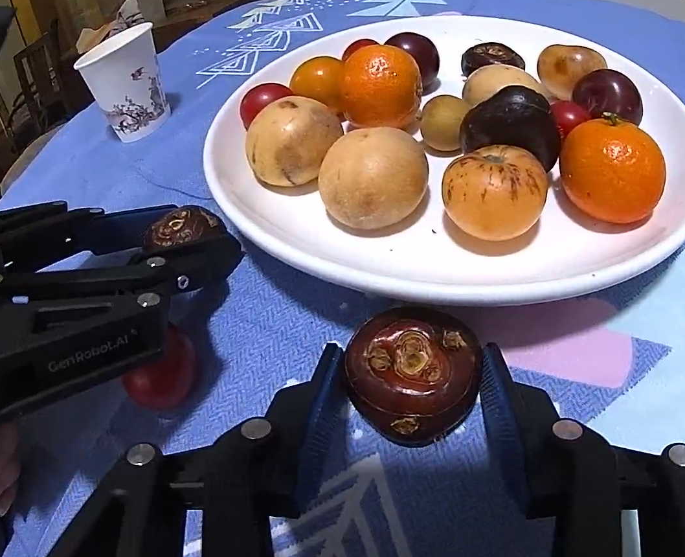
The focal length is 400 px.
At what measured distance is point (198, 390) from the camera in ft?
0.469

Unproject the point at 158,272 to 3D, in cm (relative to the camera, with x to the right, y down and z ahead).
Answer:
(-6.3, -0.1, 12.7)

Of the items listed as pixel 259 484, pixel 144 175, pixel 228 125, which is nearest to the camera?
pixel 259 484

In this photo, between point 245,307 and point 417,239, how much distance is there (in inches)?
2.96

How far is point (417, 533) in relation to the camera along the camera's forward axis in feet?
0.325

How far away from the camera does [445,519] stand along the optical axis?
10.0cm

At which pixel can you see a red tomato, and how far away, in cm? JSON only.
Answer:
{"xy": [165, 375], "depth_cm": 12.7}

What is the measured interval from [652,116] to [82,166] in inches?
16.31

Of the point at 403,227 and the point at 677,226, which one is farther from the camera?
the point at 403,227

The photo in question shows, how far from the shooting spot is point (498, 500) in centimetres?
9.9

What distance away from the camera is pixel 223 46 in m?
0.397

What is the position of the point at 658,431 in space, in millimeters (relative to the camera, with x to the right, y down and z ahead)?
(101, 54, 94)

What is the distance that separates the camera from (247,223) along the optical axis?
0.430 feet

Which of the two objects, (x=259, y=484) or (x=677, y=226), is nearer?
(x=259, y=484)

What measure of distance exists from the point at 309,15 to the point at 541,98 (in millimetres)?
397

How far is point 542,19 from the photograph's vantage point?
303 mm

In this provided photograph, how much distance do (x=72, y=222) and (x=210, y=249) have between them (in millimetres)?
73

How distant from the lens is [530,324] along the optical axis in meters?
0.130
